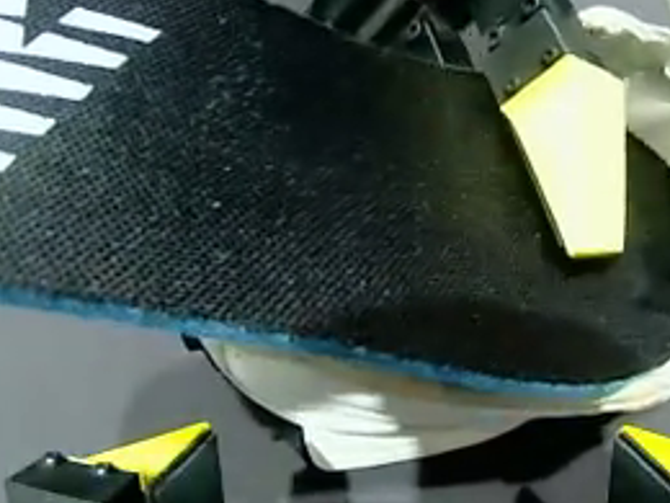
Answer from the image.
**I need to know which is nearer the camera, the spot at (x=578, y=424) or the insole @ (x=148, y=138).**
The insole @ (x=148, y=138).

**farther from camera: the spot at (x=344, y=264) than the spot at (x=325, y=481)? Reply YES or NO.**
NO.

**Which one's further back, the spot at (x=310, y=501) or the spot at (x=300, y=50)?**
The spot at (x=310, y=501).

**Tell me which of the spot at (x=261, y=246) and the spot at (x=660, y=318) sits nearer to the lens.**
The spot at (x=261, y=246).

